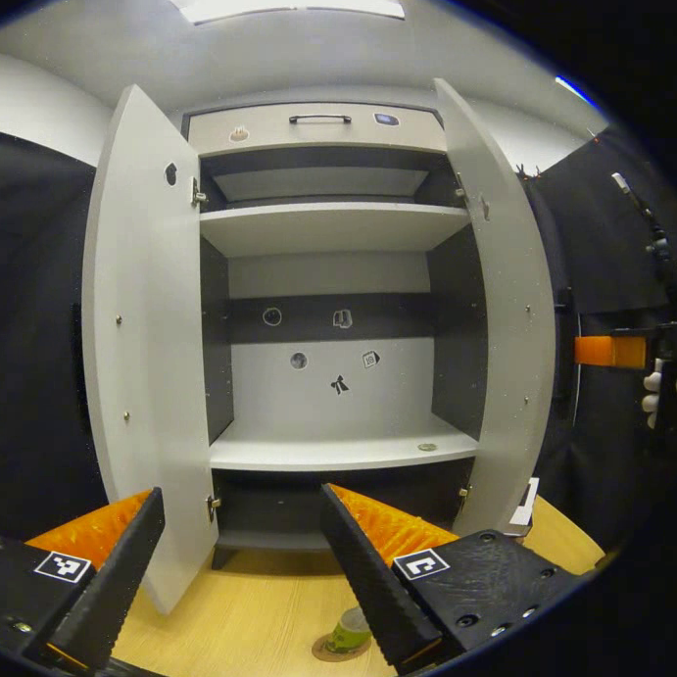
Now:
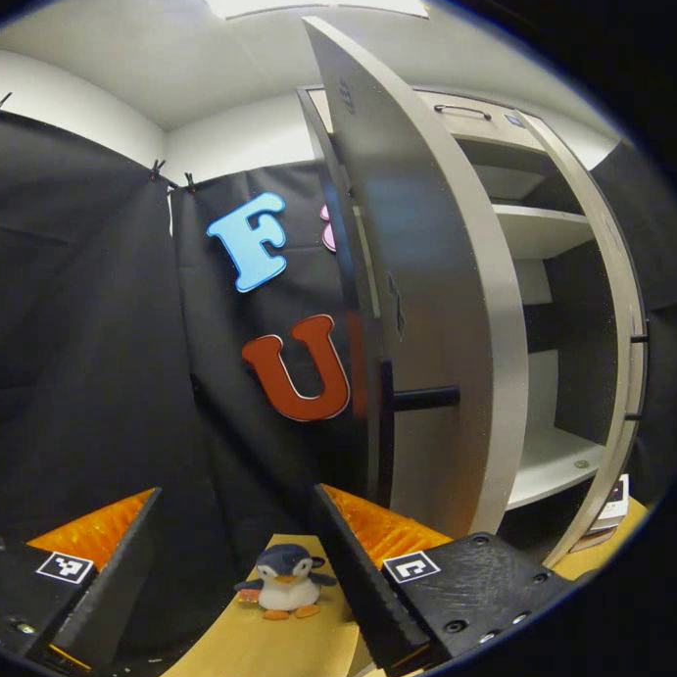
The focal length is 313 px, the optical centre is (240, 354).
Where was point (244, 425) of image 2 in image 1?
hidden
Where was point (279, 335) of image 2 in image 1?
hidden
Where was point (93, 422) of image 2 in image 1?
[32, 377]
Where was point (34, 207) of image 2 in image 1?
out of view
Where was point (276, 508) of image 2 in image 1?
hidden
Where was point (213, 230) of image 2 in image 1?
hidden
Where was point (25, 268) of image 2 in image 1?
out of view
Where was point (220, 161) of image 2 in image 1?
hidden
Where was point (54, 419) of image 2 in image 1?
[2, 372]
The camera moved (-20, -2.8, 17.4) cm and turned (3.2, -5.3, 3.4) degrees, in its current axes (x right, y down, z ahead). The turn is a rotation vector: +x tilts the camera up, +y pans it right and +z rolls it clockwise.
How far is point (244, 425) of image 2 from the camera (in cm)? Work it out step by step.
In image 1: hidden, so can't triangulate
Depth ~ 102.8 cm
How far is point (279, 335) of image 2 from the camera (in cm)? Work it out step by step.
In image 1: hidden, so can't triangulate
Depth ~ 97.2 cm
